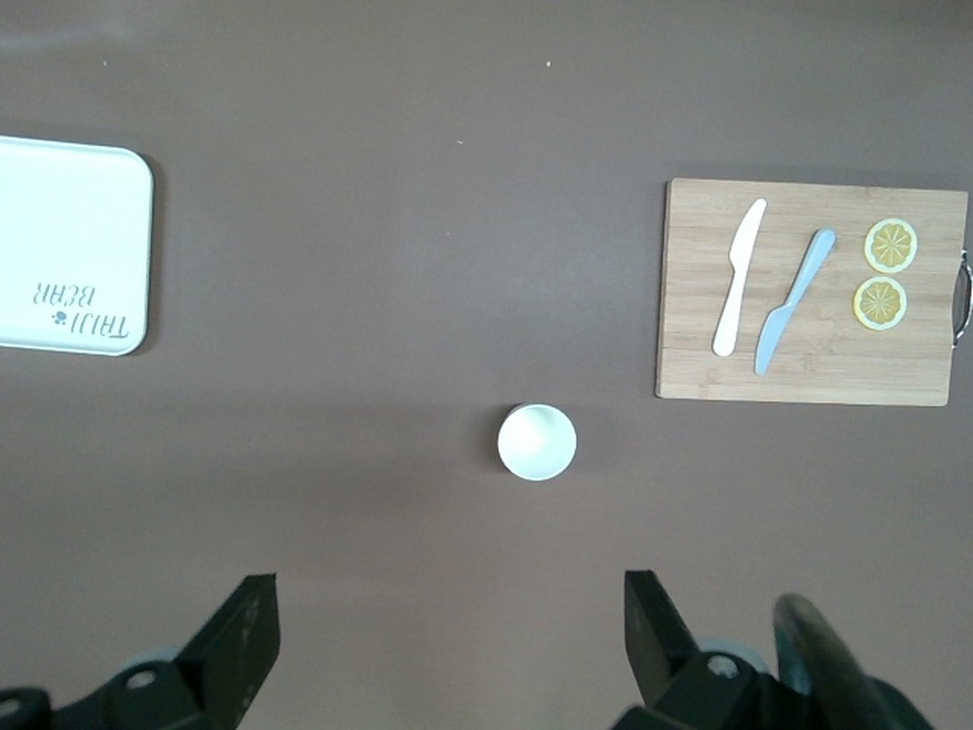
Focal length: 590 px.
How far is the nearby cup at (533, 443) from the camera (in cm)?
59.0
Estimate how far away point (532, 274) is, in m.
0.649
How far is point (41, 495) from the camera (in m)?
0.653
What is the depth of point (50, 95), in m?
0.620
